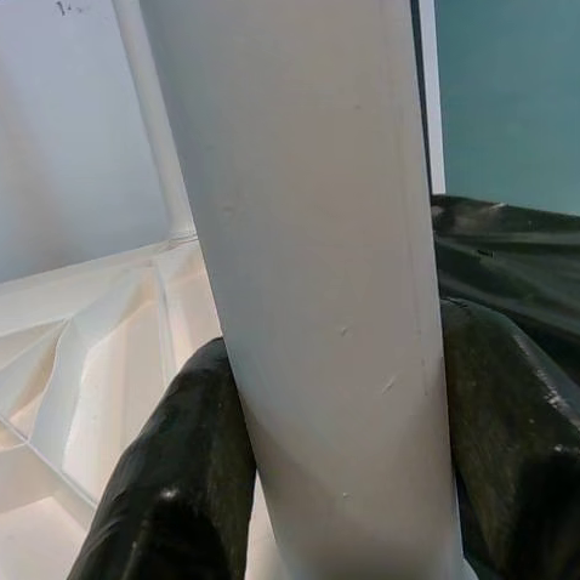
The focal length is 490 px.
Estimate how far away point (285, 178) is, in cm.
6.2
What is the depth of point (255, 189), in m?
0.063
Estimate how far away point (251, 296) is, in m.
0.067
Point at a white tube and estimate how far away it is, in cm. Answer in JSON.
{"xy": [290, 91], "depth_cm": 5.9}
